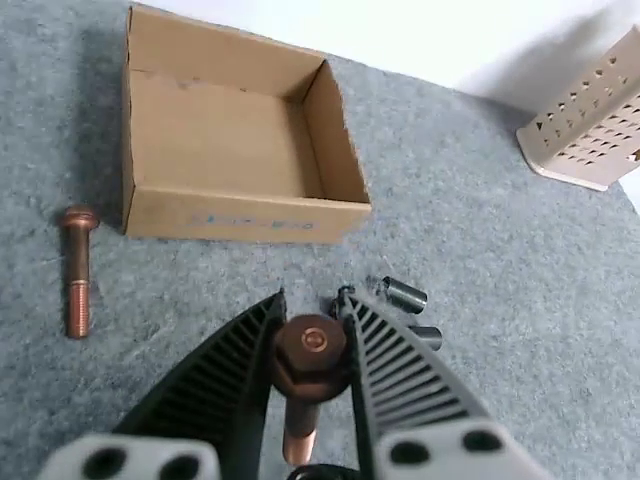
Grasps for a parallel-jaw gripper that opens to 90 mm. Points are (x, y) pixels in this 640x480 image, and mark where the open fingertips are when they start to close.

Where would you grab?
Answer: [[395, 319], [401, 279]]

